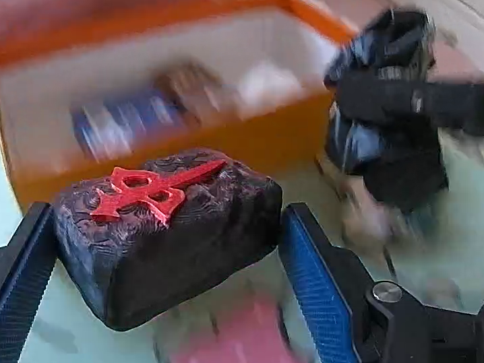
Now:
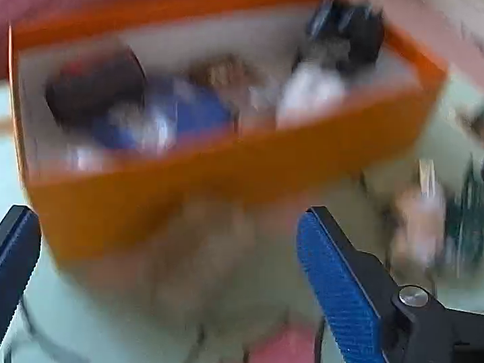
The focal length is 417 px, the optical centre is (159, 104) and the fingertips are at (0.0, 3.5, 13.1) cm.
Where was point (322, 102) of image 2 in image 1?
[278, 96]
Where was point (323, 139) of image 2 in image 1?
[280, 128]
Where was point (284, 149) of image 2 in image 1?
[243, 139]
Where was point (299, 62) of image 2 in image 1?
[256, 63]
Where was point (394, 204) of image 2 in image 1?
[348, 184]
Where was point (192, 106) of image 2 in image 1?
[157, 107]
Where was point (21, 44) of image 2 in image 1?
out of view
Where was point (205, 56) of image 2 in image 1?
[168, 64]
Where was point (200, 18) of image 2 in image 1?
[159, 28]
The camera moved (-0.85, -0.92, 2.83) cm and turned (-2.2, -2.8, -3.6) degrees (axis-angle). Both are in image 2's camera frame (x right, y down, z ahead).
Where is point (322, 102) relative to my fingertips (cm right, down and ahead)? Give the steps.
Same point in image 1: (278, 96)
Lens distortion: too large to triangulate
Depth by eye ≈ 24.8 cm
Right of the camera ≈ 10.3 cm
Down from the camera ≈ -0.2 cm
Offset = (right, down, depth) − fingertips = (10.3, -0.2, 24.8) − (0.0, 3.5, 13.1) = (10.3, -3.7, 11.7) cm
If I closed now, would that point be between the fingertips? no
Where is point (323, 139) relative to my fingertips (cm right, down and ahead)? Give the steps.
Same point in image 1: (280, 128)
Lens distortion: too large to triangulate
Depth by eye ≈ 19.5 cm
Right of the camera ≈ 8.2 cm
Down from the camera ≈ 1.7 cm
Offset = (right, down, depth) − fingertips = (8.2, 1.7, 19.5) − (0.0, 3.5, 13.1) = (8.2, -1.8, 6.4) cm
If I closed now, would that point be between the fingertips? no
